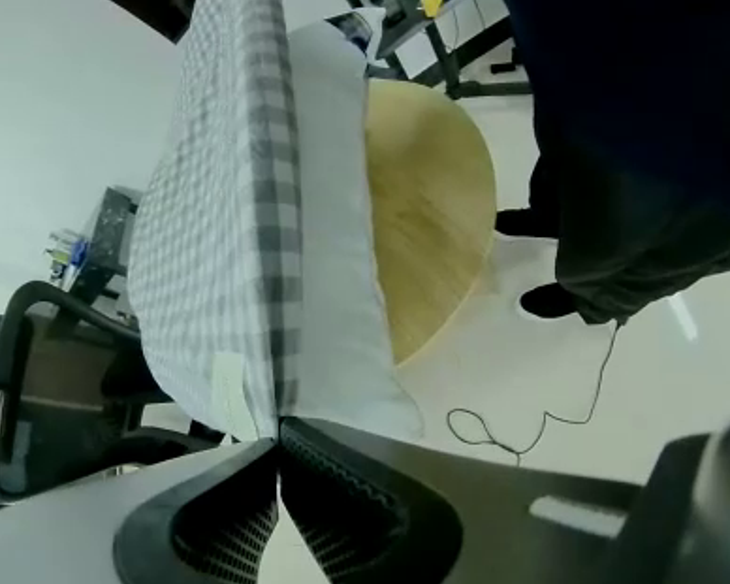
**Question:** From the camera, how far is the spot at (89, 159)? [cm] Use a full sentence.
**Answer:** The distance between the camera and the spot at (89, 159) comes out to 83 cm.

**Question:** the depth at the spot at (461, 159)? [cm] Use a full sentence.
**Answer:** The spot at (461, 159) has a depth from the camera of 36 cm.

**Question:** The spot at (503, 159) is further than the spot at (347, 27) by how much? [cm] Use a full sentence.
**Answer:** The range offset of the spot at (503, 159) beyond the spot at (347, 27) is 74 cm.

